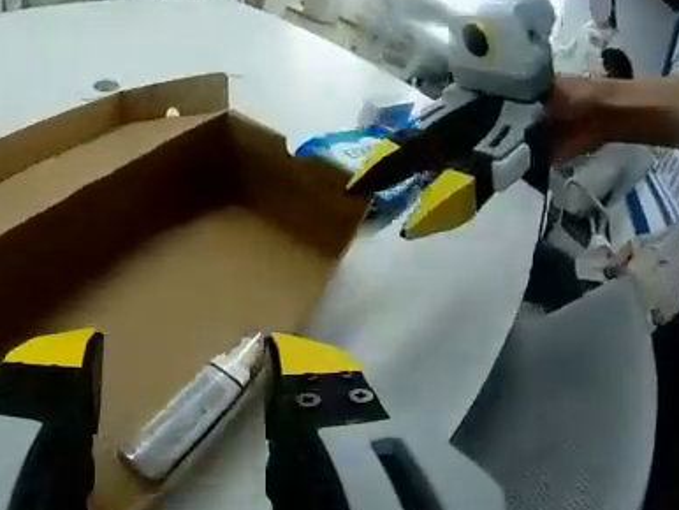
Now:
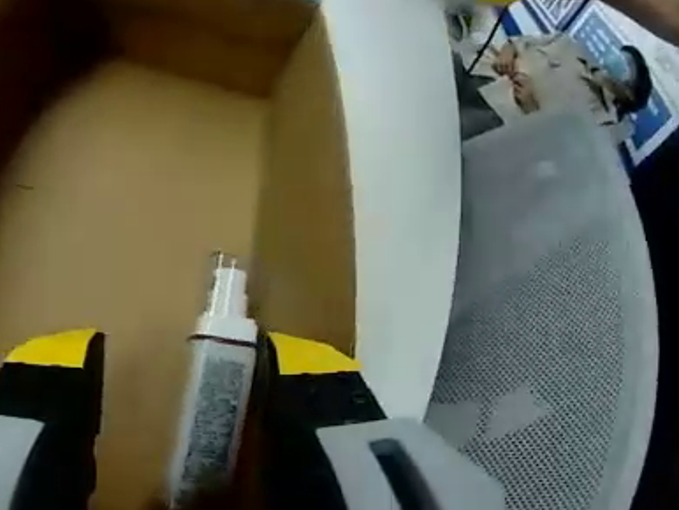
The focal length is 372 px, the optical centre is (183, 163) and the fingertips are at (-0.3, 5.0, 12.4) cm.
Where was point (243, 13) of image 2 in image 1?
[333, 191]
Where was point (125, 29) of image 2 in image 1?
[254, 185]
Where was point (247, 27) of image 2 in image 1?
[333, 202]
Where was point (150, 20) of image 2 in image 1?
[271, 182]
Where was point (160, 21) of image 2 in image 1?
[278, 185]
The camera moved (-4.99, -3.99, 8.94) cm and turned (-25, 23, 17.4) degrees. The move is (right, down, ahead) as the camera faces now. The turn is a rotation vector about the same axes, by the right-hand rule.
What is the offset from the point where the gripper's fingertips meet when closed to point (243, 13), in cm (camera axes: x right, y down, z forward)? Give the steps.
In image 1: (333, 191)
Lens distortion: too large to triangulate
Depth by eye ~ 20.3 cm
Right of the camera ~ 3.5 cm
Down from the camera ~ -8.8 cm
From the fingertips = (right, down, depth) - fingertips = (3.5, -8.8, 20.3) - (-0.3, 5.0, 12.4) = (3.8, -13.8, 7.9) cm
Between the fingers? no
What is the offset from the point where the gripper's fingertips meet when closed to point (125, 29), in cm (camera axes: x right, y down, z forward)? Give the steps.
In image 1: (254, 185)
Lens distortion: too large to triangulate
Depth by eye ~ 22.0 cm
Right of the camera ~ -3.6 cm
Down from the camera ~ -8.4 cm
From the fingertips = (right, down, depth) - fingertips = (-3.6, -8.4, 22.0) - (-0.3, 5.0, 12.4) = (-3.3, -13.4, 9.6) cm
Between the fingers? no
